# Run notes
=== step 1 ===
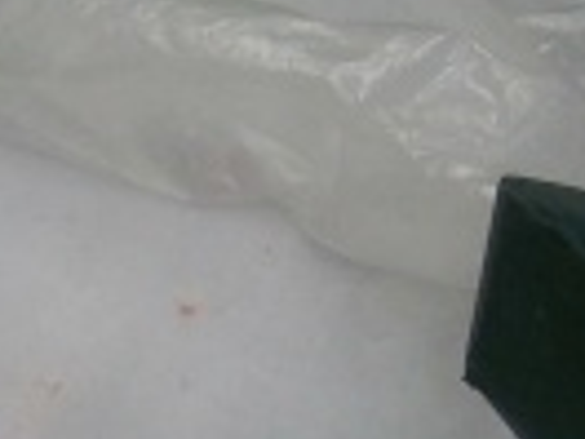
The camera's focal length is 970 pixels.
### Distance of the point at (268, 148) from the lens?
approximately 23.0 centimeters

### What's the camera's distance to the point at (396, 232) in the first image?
approximately 21.7 centimeters

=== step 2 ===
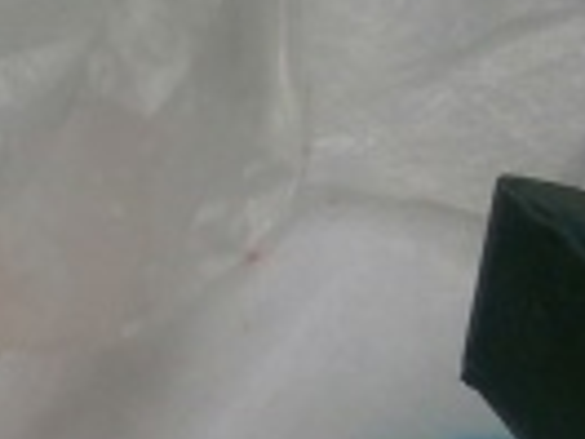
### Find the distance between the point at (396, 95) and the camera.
approximately 24.7 centimeters

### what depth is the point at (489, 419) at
approximately 18.6 centimeters

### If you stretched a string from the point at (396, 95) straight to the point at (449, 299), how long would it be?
approximately 6.2 centimeters

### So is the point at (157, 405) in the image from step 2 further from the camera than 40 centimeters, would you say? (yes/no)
no

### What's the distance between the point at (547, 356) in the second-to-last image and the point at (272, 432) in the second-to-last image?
approximately 9.6 centimeters

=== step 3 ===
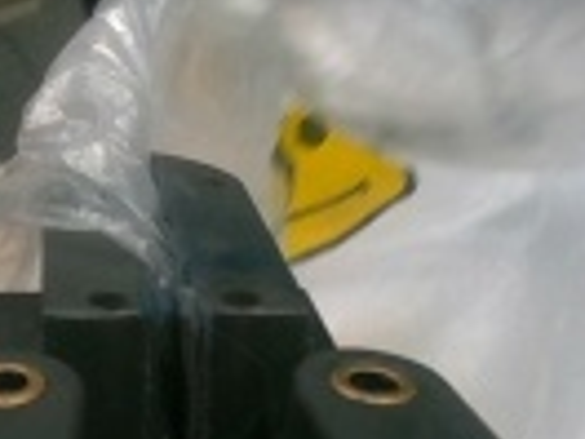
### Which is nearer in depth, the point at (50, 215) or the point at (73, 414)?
the point at (73, 414)

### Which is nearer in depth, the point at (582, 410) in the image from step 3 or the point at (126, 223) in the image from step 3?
the point at (126, 223) in the image from step 3

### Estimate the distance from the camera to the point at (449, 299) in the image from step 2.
approximately 20.5 centimeters

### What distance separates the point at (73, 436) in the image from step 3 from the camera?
approximately 7.0 centimeters

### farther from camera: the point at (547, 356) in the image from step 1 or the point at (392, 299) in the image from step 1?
the point at (392, 299) in the image from step 1

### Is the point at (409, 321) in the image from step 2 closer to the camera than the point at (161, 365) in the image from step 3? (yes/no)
no

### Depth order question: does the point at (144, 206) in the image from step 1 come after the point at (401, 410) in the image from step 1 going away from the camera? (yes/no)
yes

